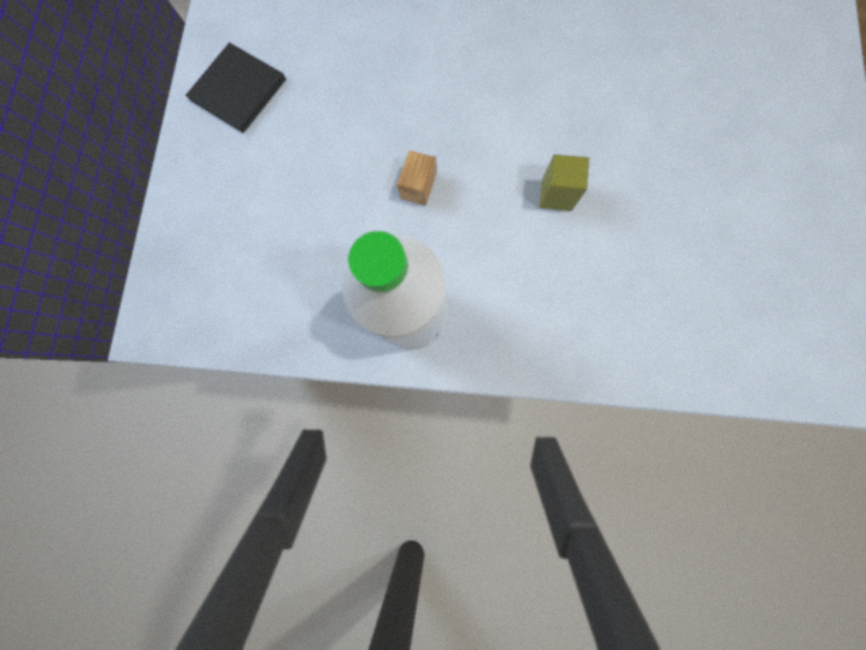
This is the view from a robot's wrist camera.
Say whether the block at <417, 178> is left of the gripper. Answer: yes
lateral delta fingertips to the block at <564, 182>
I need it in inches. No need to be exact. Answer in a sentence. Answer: My estimate is 5 in to the right.
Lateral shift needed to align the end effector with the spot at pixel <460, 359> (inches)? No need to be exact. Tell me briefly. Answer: Around 1 in to the right.
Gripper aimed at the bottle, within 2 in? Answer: yes
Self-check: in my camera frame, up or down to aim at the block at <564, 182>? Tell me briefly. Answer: Up, as the camera sees it.
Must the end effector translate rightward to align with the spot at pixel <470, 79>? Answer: yes
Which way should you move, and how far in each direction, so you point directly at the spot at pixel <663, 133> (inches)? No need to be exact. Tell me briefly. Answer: 9 in to the right and 5 in up, roughly.
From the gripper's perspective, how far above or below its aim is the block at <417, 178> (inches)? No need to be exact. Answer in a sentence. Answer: Shift 3 in up to line up.
